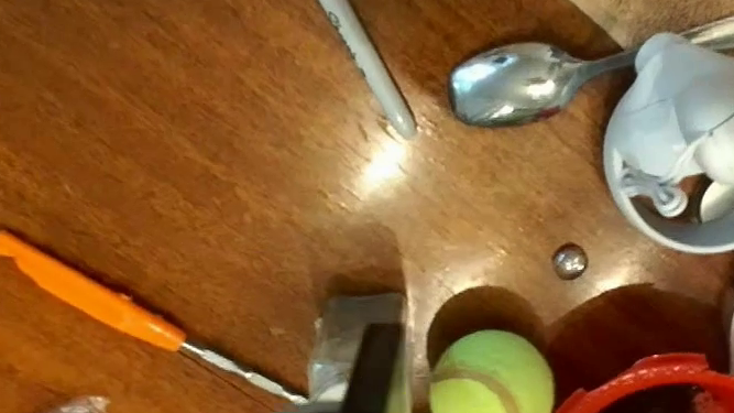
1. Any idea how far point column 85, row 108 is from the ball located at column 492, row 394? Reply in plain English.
About 0.241 meters.
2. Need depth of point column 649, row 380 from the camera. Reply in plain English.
It's about 0.376 meters away.
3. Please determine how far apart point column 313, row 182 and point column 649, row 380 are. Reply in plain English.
I get 0.194 meters.
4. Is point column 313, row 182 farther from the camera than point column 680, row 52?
yes
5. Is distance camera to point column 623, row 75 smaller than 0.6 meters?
yes
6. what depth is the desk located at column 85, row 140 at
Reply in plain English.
0.419 meters, roughly.
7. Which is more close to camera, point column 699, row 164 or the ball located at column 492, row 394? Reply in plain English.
Point column 699, row 164 is closest.
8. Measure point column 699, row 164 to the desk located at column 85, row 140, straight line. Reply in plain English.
About 0.291 meters, straight-line.
